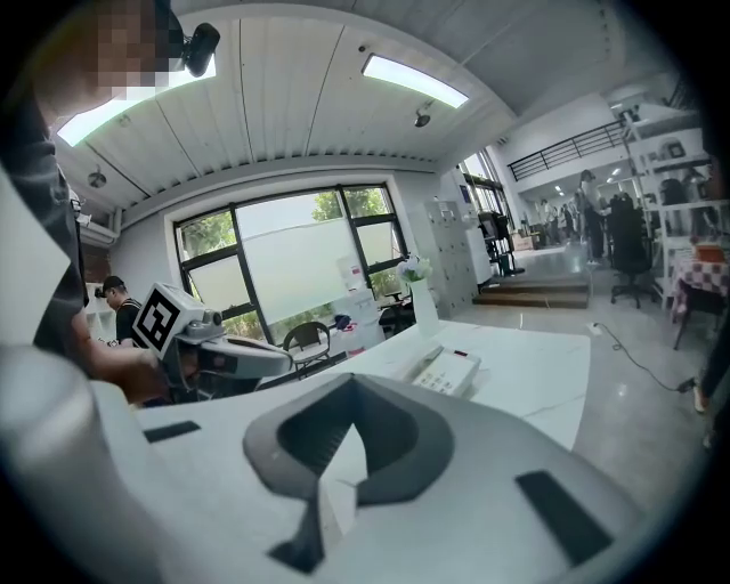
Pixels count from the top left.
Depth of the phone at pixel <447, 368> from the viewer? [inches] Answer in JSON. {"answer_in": 14.3}
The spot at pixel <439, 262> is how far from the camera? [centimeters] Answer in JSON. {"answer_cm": 246.1}
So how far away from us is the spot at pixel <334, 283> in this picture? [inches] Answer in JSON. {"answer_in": 105.0}
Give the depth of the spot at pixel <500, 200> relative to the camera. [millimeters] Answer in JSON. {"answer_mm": 4103}
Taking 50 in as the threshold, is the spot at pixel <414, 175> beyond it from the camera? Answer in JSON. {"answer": true}
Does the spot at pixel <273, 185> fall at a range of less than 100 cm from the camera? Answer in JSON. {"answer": false}
